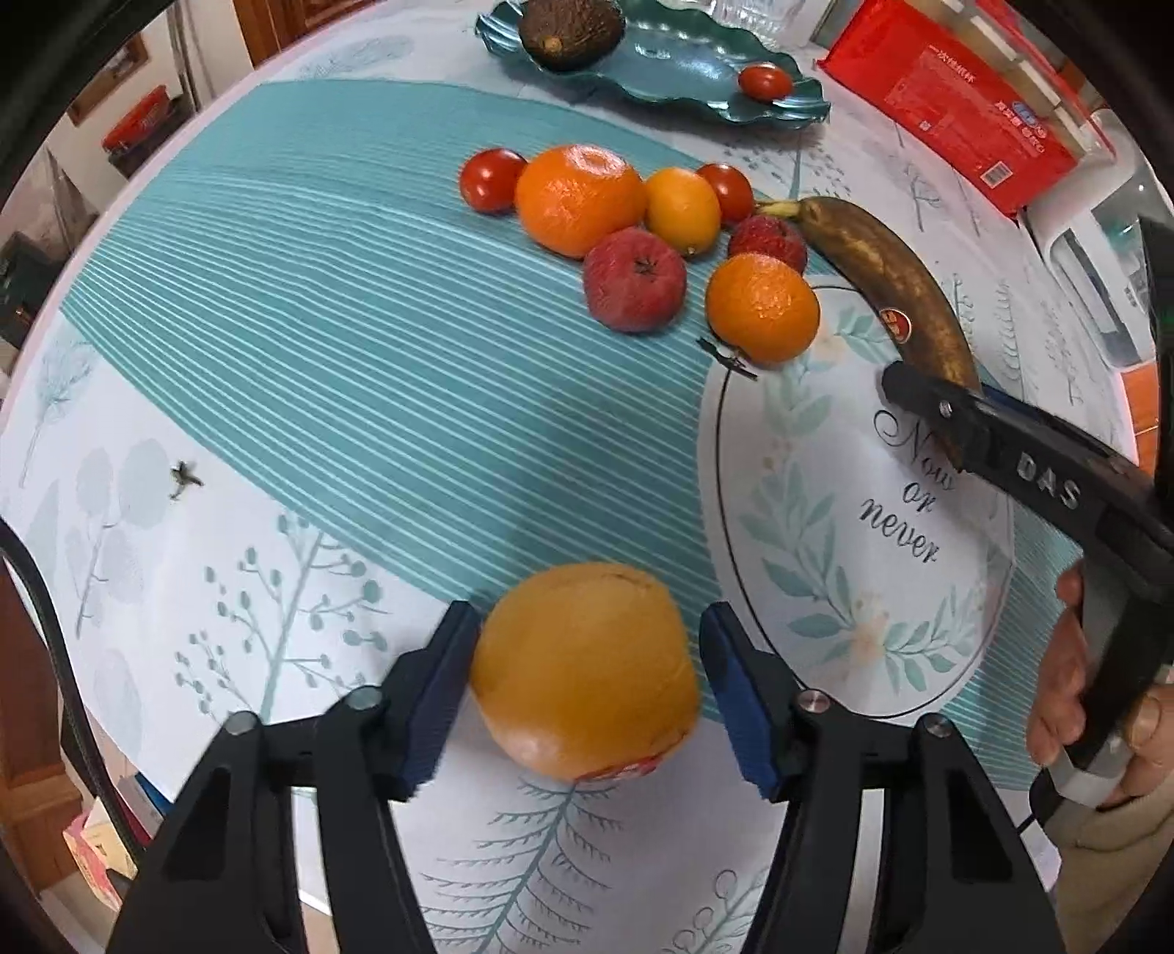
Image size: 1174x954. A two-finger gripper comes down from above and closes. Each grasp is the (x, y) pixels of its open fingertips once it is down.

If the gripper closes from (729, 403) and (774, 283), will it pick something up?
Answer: Yes

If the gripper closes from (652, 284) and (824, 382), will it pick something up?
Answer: No

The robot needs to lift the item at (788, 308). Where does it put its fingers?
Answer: [[707, 255], [774, 415]]

